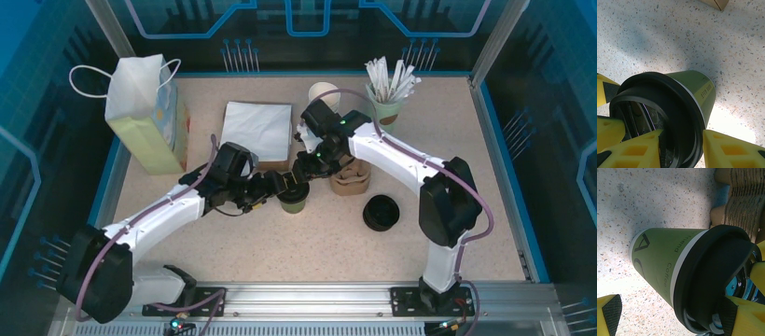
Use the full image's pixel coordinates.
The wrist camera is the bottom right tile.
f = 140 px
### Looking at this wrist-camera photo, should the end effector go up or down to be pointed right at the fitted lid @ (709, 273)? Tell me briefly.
Should be up.

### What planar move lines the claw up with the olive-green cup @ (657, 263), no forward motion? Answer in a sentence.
You'd go 0.9 cm left and 1.7 cm up.

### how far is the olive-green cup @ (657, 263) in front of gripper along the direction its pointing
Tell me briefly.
2.4 cm in the pointing direction.

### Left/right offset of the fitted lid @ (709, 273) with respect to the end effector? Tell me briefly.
Looks like 2.3 cm right.

